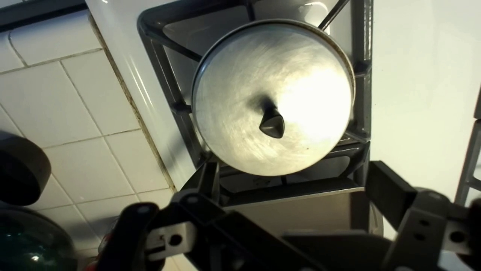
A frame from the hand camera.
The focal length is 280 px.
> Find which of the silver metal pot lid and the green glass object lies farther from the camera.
The green glass object.
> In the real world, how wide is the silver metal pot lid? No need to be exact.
Roughly 15 centimeters.
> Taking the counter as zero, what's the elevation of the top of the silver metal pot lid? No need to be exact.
Roughly 13 centimeters.
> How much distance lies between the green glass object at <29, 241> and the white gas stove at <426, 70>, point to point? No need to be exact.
Roughly 63 centimeters.
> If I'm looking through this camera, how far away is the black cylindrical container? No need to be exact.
Roughly 37 centimeters.
